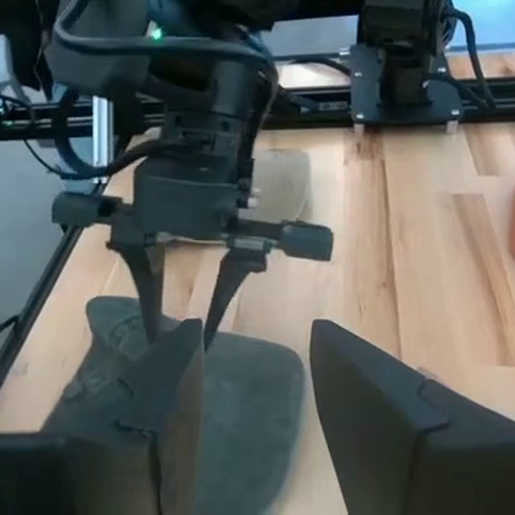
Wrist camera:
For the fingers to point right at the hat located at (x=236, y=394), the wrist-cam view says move down.
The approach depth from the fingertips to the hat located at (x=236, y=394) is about seven inches.
